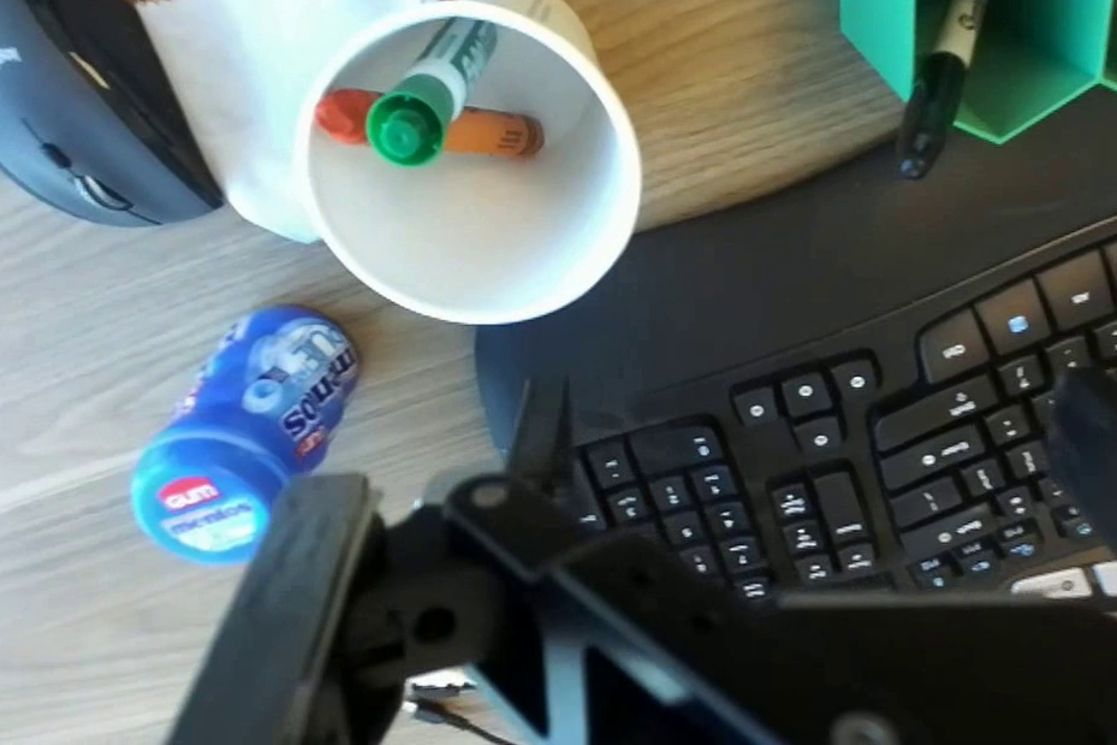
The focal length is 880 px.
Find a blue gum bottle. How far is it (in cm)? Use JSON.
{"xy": [249, 425], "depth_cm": 30.6}
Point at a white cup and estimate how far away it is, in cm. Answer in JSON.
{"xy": [512, 229], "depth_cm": 28.6}
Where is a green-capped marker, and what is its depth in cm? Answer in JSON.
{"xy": [446, 82], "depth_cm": 22.5}
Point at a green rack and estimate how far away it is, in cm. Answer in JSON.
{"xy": [1041, 48], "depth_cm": 26.8}
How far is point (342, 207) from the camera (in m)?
0.245
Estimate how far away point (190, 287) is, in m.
0.371
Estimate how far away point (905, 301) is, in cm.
34.0
